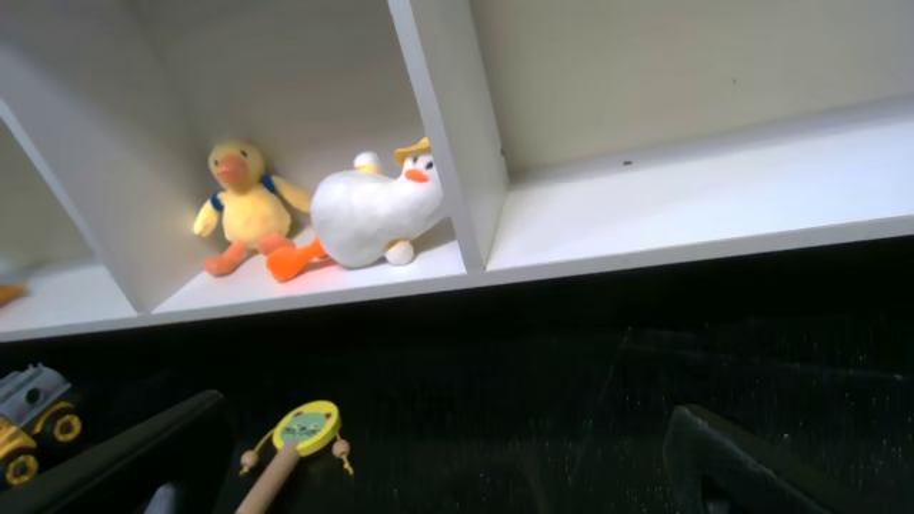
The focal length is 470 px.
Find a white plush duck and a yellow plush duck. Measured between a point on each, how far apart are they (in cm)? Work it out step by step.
White plush duck: at (376, 209), depth ≈ 30.7 cm
Yellow plush duck: at (254, 214), depth ≈ 39.4 cm
Difference across the image ≈ 11.8 cm
Depth difference = 39.4 - 30.7 = 8.7 cm
Distance = sqrt(difference across the image^2 + depth difference^2) = sqrt(11.8^2 + 8.7^2) = 14.7 cm
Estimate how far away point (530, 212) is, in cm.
33.5
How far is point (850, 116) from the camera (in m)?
0.321
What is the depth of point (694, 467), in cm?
8.5
